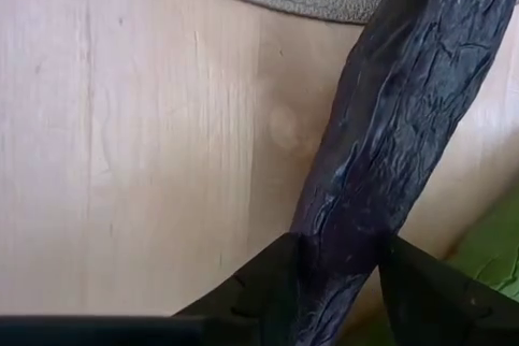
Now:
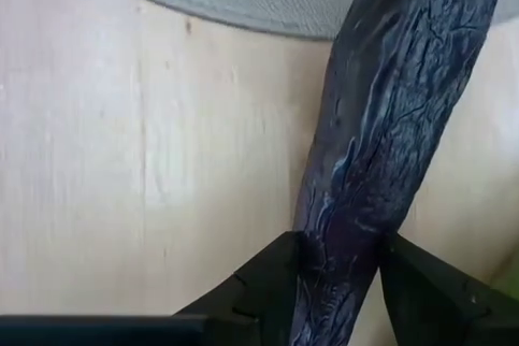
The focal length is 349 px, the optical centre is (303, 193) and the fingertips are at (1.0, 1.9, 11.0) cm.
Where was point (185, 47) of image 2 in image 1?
[143, 5]
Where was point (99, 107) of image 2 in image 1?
[35, 61]
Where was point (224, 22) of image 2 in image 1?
out of view
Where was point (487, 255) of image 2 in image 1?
[437, 242]
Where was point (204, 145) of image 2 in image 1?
[161, 115]
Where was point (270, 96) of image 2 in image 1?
[237, 68]
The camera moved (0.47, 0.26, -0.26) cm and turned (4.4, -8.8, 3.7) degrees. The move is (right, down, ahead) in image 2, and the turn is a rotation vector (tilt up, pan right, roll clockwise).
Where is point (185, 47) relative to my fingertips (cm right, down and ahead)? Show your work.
Match in image 1: (143, 5)
Lens distortion: small
Corrected for the turn = (143, 5) rotated by (-4.4, 8.8, -3.7) degrees = (199, 56)
Disparity in x = 199 − 185 = 14 px
Pixels from centre = 199 − 303 = -104 px
Depth = (focal length × move right − pixels from centre × move ahead) ÷ disparity = (349 × 0.47 − (-104) × (-0.26)) ÷ 14 = (164.03 − 27.04) ÷ 14 = 136.99 ÷ 14 = 9.8 cm
Right of the camera = (x − centre x) × depth ÷ focal length = (185 − 303) × 9.8 ÷ 349 = -3.3 cm
Down from the camera = (y − centre y) × depth ÷ focal length = (47 − 193) × 9.8 ÷ 349 = -4.1 cm
Offset = (right, down, depth) − fingertips = (-3.3, -4.1, 9.8) − (1.0, 1.9, 11.0) = (-4.3, -6.0, -1.2) cm
Between the fingers? no
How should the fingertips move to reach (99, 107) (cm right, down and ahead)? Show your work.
Match in image 1: (35, 61)
Lens distortion: small
Corrected for the turn = (35, 61) rotated by (-4.4, 8.8, -3.7) degrees = (110, 116)
Disparity in x = 110 − 99 = 11 px
Pixels from centre = 110 − 303 = -193 px
Depth = (focal length × move right − pixels from centre × move ahead) ÷ disparity = (349 × 0.47 − (-193) × (-0.26)) ÷ 11 = (164.03 − 50.18) ÷ 11 = 113.85 ÷ 11 = 10.3 cm
Right of the camera = (x − centre x) × depth ÷ focal length = (99 − 303) × 10.3 ÷ 349 = -6.0 cm
Down from the camera = (y − centre y) × depth ÷ focal length = (107 − 193) × 10.3 ÷ 349 = -2.5 cm
Offset = (right, down, depth) − fingertips = (-6.0, -2.5, 10.3) − (1.0, 1.9, 11.0) = (-7.0, -4.4, -0.7) cm
Between the fingers? no
